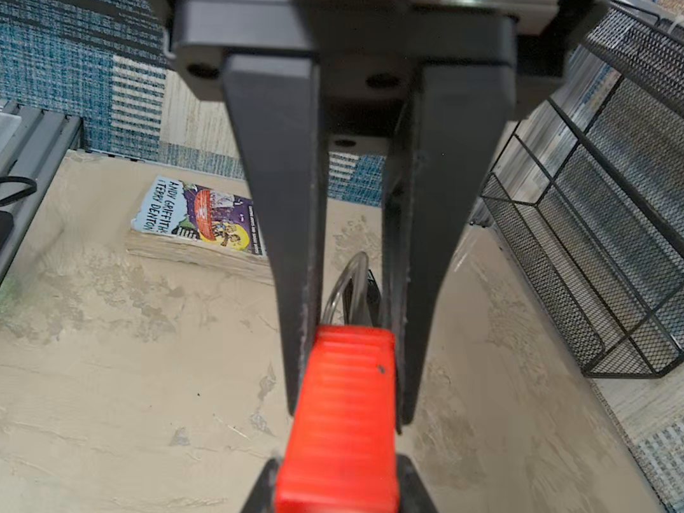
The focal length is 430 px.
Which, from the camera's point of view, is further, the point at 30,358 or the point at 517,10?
the point at 30,358

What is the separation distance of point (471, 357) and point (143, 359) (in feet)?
1.286

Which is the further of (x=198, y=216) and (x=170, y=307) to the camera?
(x=198, y=216)

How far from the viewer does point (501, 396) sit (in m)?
0.538

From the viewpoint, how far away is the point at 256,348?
1.517 ft

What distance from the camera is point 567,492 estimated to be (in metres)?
0.476

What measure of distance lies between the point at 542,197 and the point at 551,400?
1.083 feet

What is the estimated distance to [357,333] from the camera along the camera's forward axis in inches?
4.20

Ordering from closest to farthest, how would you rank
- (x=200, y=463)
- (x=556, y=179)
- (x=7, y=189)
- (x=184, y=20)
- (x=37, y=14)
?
(x=184, y=20), (x=200, y=463), (x=7, y=189), (x=37, y=14), (x=556, y=179)

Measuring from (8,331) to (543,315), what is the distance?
2.269 ft

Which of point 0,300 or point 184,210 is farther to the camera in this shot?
point 184,210

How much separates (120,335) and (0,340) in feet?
0.310

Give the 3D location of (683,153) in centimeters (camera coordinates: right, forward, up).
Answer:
(44.4, 55.8, 12.6)

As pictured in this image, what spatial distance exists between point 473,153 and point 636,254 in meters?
0.626

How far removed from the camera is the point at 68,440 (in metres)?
0.345

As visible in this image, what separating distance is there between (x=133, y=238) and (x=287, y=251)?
1.436 feet

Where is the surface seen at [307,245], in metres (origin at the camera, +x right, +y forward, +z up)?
(-0.008, 0.097, 0.002)

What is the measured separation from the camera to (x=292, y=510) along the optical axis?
7.1 centimetres

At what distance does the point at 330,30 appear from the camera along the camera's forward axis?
0.284ft

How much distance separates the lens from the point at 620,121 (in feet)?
2.090

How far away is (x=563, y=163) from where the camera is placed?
2.341ft

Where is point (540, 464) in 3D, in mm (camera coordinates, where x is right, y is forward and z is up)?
(222, 490, -217)

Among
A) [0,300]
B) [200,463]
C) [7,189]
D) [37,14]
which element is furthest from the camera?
[37,14]
